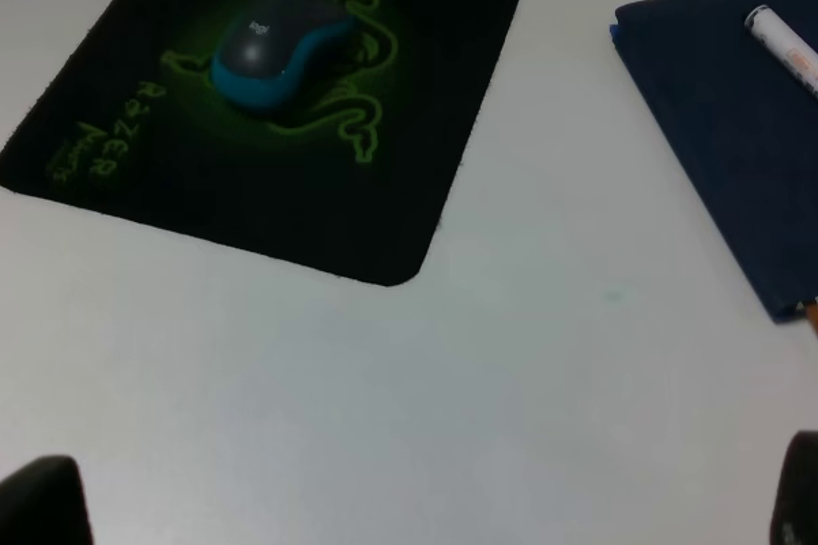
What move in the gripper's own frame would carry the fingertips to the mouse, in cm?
That's 7.3 cm to the left, 2.4 cm up and 36.5 cm forward.

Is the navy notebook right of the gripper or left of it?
Looks like right.

